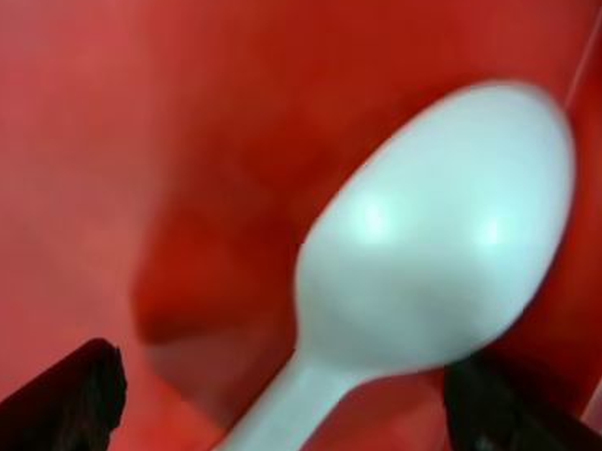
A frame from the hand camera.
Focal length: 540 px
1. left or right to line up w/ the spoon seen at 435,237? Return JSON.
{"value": "right"}
